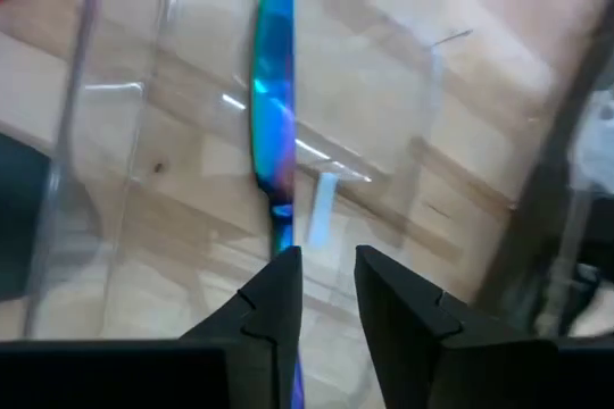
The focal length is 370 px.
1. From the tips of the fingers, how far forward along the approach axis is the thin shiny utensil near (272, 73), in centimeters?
Looks like 8.9 cm.
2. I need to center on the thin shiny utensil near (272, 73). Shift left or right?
Left, I think.
